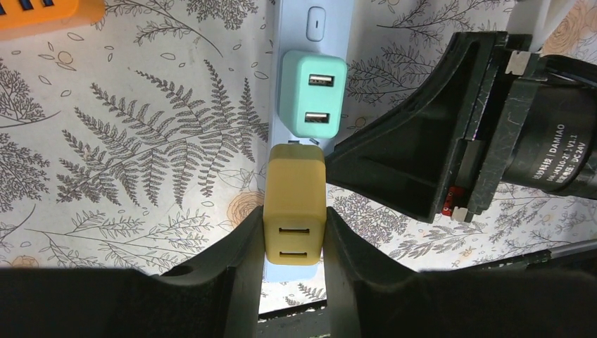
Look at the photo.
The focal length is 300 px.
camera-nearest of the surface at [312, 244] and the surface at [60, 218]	the surface at [312, 244]
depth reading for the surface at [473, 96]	0.140 metres
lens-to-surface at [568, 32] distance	0.242 metres
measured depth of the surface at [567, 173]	0.146 metres
